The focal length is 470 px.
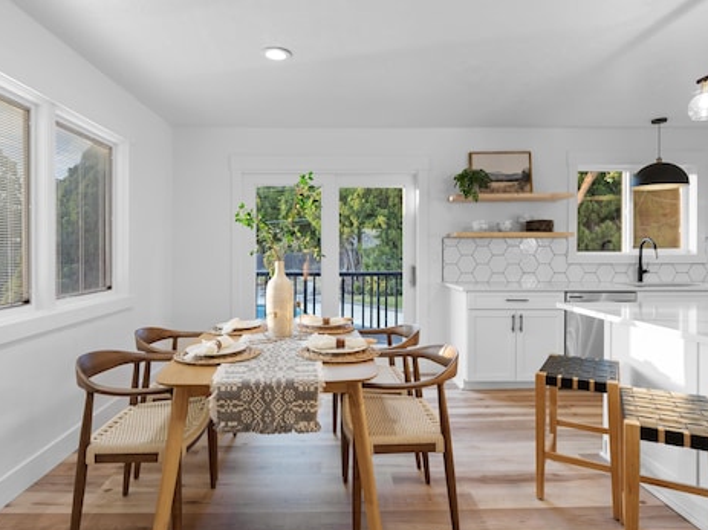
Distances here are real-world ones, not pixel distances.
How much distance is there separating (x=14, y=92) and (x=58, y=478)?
6.29 ft

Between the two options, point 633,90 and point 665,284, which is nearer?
point 633,90

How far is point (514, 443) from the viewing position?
2.84 metres

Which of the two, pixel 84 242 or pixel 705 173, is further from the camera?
pixel 705 173

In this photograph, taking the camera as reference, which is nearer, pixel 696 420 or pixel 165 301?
pixel 696 420

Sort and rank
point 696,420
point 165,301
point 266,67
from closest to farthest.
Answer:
point 696,420 < point 266,67 < point 165,301

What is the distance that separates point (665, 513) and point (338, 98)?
309 centimetres

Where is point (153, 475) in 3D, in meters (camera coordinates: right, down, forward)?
(-1.02, 1.07, 2.35)

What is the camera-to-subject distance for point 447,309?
4434 millimetres

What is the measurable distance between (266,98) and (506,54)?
5.58 ft

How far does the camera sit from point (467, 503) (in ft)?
7.09

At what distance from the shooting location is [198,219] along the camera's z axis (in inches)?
169

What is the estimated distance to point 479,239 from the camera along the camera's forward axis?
4.48 meters

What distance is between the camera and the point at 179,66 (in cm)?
286

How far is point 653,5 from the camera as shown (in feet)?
7.32

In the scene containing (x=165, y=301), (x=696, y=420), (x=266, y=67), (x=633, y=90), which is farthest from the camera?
(x=165, y=301)

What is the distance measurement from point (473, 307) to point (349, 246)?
4.15 feet

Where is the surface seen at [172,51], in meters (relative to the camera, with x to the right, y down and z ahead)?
(-1.04, -1.22, 2.64)

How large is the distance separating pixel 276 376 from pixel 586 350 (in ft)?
10.4

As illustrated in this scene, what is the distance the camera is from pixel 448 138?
14.5 feet

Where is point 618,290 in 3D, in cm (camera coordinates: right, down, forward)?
(219, 22, 402)

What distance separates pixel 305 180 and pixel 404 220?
253 cm

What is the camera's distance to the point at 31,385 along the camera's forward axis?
7.33ft
